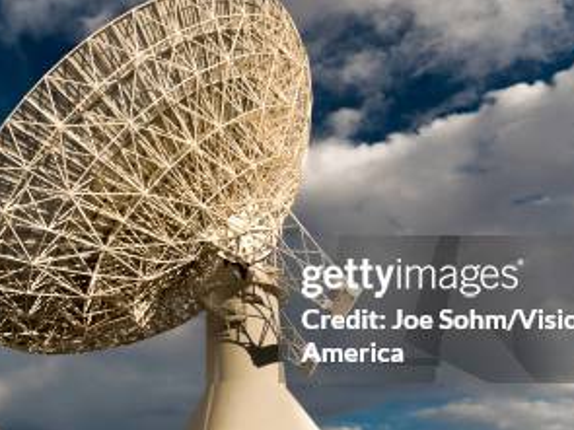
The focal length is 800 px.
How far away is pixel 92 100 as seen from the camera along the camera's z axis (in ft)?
72.3

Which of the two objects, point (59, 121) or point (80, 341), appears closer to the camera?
point (59, 121)

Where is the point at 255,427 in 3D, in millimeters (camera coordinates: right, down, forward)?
(-1041, 6788, 26222)

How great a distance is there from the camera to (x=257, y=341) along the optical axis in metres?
27.7

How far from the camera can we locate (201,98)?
80.2 feet

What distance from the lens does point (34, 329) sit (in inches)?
1097

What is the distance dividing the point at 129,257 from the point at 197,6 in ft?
26.8

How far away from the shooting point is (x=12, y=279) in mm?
24621

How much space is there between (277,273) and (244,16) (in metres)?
9.06

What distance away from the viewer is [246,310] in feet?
92.1

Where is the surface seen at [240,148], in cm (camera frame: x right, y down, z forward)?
(-155, -218, 2645)

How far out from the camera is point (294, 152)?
2900 centimetres

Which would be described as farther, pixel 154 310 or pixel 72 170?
pixel 154 310

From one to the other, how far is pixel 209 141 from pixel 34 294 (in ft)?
24.4

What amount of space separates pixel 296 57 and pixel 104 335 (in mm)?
12609

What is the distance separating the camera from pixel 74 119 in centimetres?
2206

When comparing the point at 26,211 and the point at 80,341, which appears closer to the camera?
the point at 26,211

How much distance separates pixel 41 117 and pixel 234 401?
11.4 m

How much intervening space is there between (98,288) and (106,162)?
516 cm

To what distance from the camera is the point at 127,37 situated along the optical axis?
22398 mm

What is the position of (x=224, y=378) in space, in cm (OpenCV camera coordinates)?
(-213, 551, 2738)
